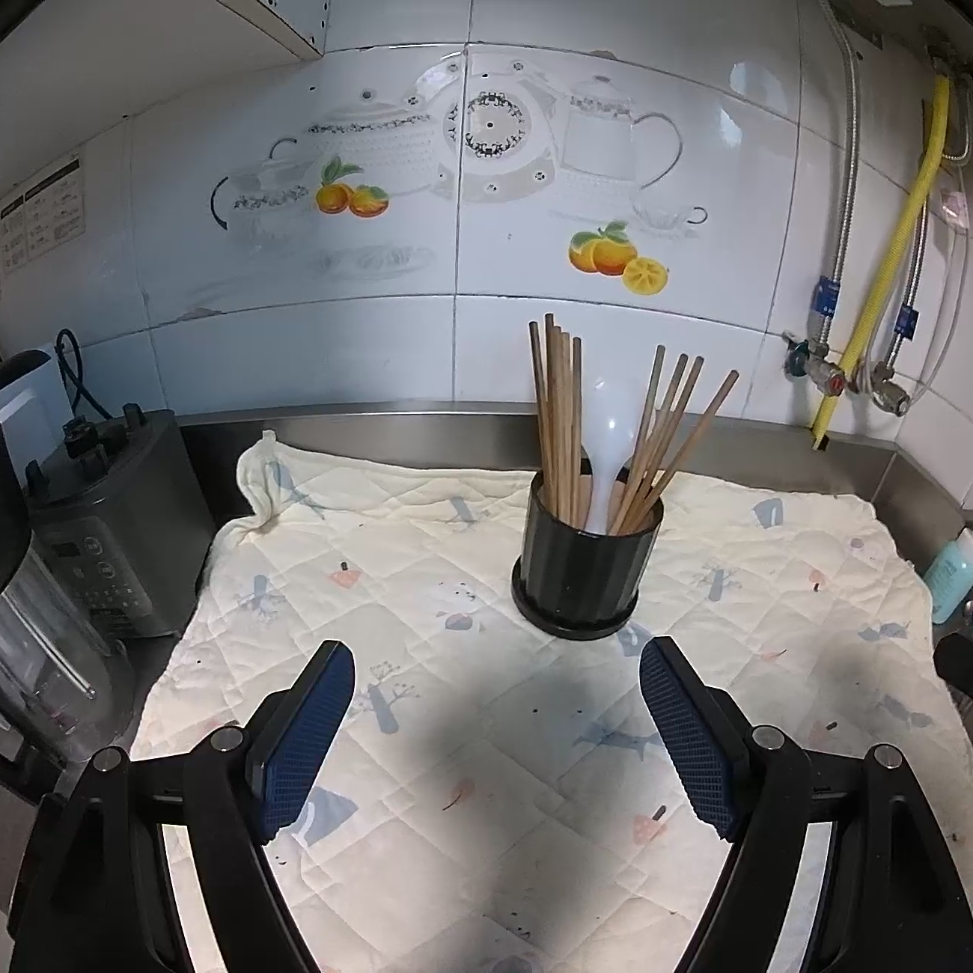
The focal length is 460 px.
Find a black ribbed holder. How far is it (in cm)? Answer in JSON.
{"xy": [575, 582], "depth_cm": 33.5}
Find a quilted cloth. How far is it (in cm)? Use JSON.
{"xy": [500, 816], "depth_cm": 25.2}
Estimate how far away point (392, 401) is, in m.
0.44
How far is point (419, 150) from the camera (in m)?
0.29
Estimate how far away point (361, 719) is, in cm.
29.9
